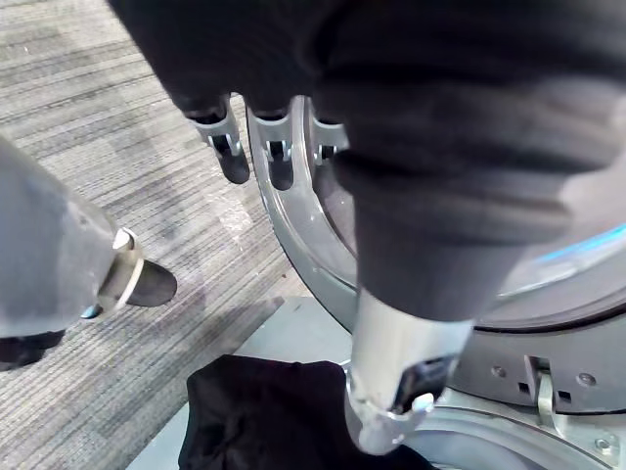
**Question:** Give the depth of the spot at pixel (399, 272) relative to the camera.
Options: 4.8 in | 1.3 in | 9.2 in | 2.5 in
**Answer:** 2.5 in

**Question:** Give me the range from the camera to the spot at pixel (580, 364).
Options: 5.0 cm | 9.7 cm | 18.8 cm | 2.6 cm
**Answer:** 18.8 cm

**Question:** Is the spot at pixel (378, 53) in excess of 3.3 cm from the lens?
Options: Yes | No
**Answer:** Yes

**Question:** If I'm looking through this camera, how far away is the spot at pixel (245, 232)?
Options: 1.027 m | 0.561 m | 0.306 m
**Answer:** 0.561 m

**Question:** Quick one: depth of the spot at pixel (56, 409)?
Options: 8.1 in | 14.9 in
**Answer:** 14.9 in

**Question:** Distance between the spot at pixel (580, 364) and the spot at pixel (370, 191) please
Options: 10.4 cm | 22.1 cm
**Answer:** 22.1 cm

